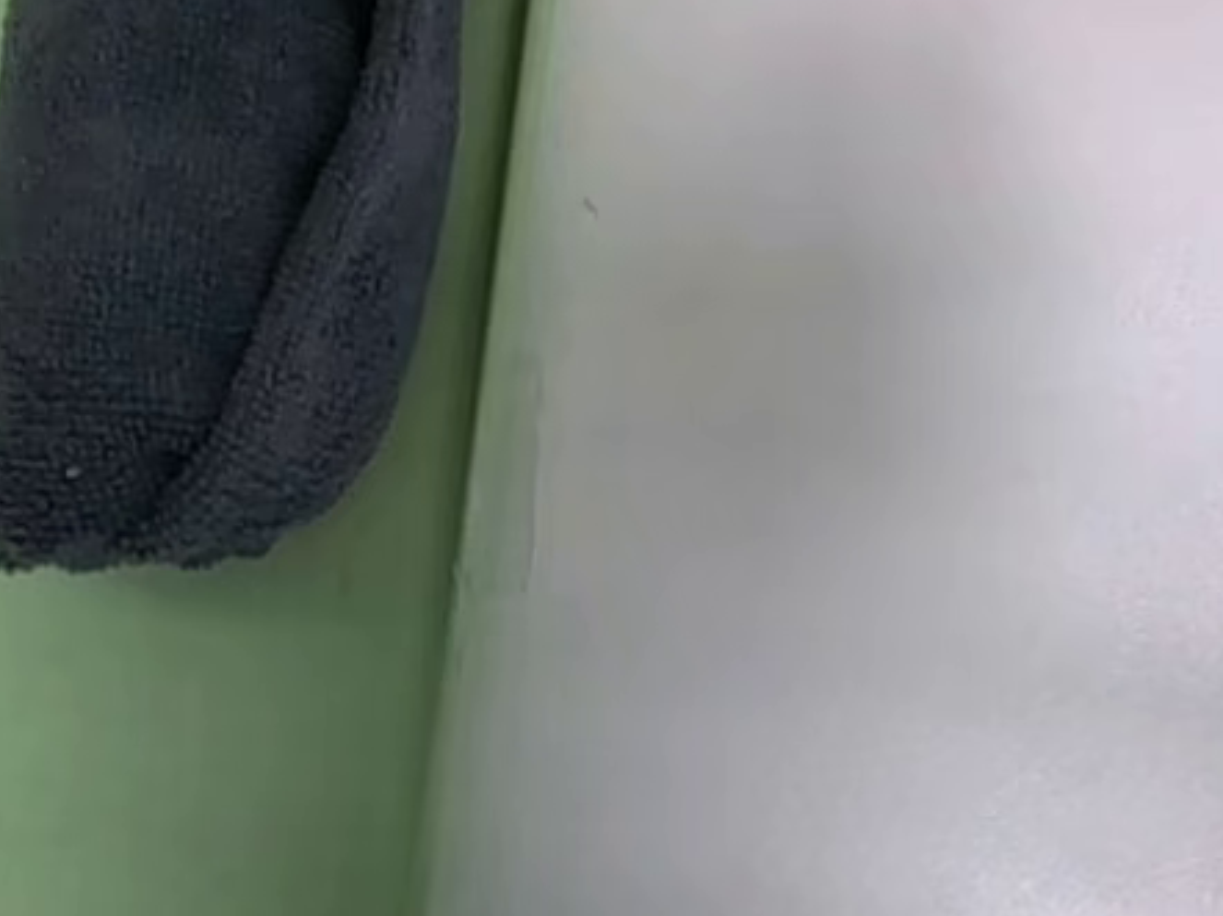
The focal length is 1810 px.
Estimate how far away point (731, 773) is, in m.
0.23
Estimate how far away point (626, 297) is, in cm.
23.9
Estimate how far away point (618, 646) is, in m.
0.23
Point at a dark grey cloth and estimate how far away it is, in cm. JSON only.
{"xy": [233, 15], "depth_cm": 19.9}
